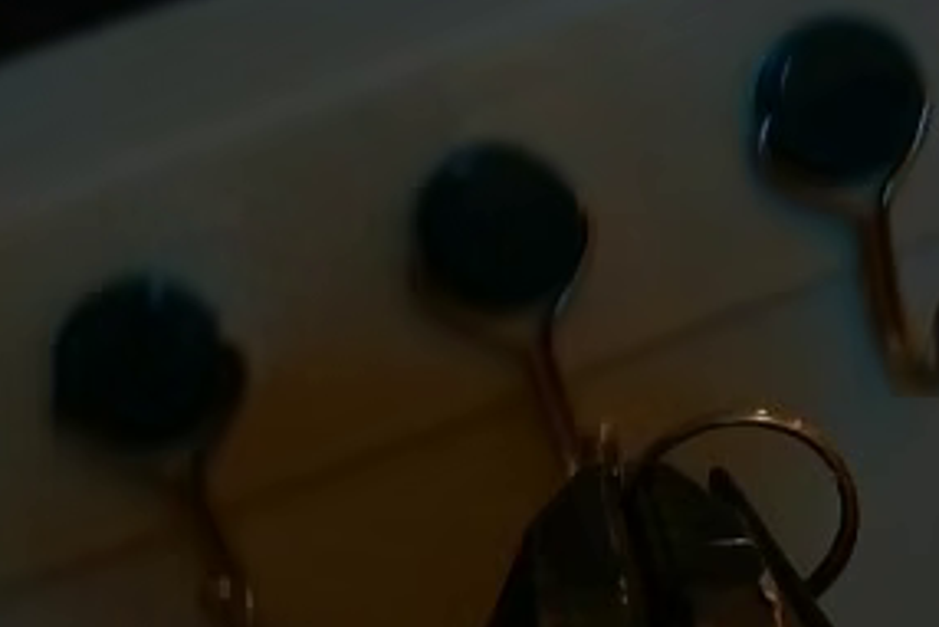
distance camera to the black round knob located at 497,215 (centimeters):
14.4
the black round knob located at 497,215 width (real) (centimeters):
1.8
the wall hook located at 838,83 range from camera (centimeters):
14.6
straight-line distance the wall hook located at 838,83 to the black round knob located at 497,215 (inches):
1.6
